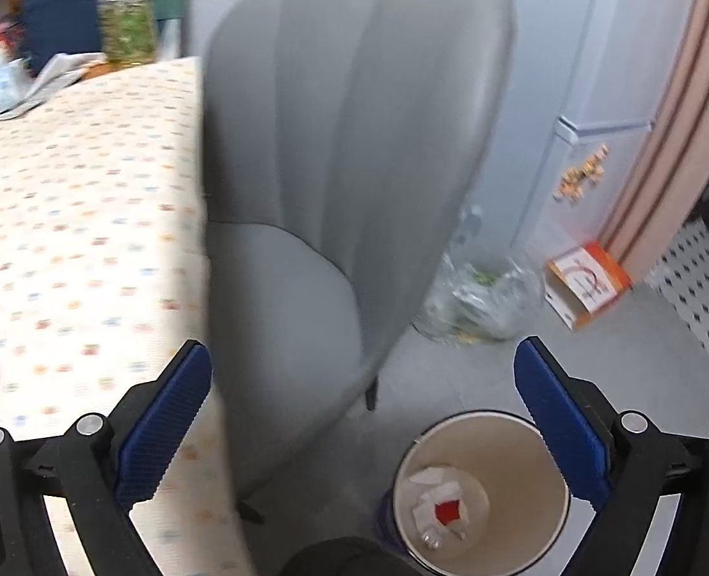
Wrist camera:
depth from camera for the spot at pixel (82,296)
about 204 mm

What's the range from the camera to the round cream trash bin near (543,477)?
about 481 mm

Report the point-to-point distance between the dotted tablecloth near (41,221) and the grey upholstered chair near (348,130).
about 396 mm

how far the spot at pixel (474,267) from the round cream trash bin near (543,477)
about 574 mm

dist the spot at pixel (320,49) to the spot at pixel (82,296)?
about 451 mm

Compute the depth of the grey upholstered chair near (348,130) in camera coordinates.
about 502 mm

